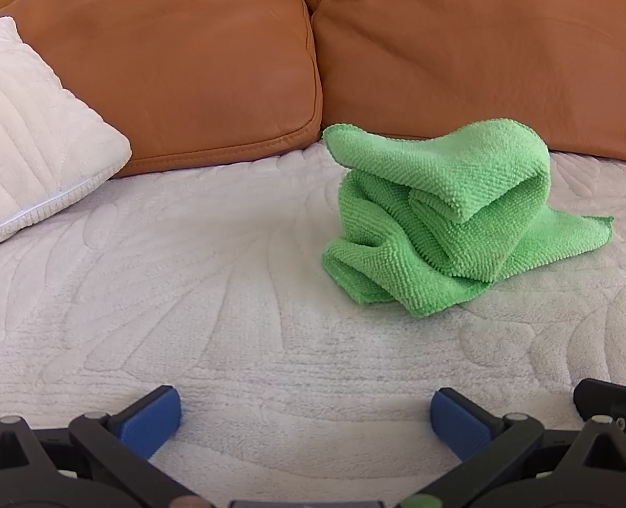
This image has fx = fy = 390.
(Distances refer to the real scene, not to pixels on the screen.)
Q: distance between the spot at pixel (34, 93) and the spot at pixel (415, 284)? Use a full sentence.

From the spot at pixel (34, 93) to the spot at pixel (415, 284) it is 32.9 centimetres.

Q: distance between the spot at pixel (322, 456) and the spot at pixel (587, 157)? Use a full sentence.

From the spot at pixel (322, 456) to the spot at pixel (587, 157) it is 45.3 centimetres.

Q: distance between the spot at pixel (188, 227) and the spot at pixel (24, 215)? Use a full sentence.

From the spot at pixel (188, 227) to the spot at pixel (24, 215) it is 14.4 centimetres.

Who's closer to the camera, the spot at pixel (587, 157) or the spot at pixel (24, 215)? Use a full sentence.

Of the spot at pixel (587, 157) and the spot at pixel (24, 215), the lower depth value goes to the spot at pixel (24, 215).

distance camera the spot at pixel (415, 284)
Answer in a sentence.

The distance from the camera to the spot at pixel (415, 284) comes out to 16.6 centimetres.

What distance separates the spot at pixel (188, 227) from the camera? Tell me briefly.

The spot at pixel (188, 227) sits 25.1 centimetres from the camera.

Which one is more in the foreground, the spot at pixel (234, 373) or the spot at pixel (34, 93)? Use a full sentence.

Of the spot at pixel (234, 373) and the spot at pixel (34, 93), the camera is closer to the spot at pixel (234, 373).

